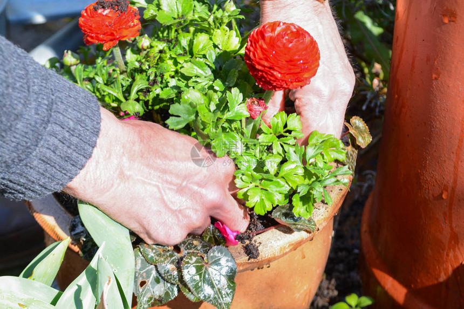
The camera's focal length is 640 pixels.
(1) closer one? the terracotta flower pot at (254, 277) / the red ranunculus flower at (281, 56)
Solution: The red ranunculus flower.
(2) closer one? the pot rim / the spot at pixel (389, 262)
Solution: The pot rim.
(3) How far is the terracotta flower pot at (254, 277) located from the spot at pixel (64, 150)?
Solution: Roughly 26.1 cm.
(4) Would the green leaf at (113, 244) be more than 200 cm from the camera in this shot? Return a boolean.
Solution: False
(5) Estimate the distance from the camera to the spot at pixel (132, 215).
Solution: Roughly 67.9 cm.
